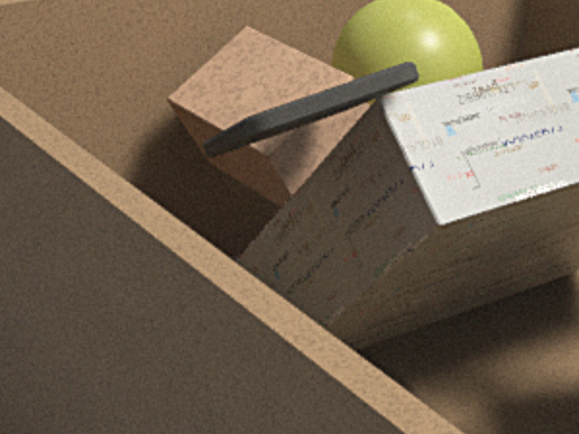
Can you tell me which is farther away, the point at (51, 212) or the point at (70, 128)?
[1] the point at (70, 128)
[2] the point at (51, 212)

1

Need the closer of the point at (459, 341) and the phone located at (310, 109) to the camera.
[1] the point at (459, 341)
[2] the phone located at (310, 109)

2

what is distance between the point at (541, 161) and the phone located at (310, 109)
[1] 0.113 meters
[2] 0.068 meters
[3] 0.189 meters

1

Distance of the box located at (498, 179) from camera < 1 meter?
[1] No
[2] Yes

2

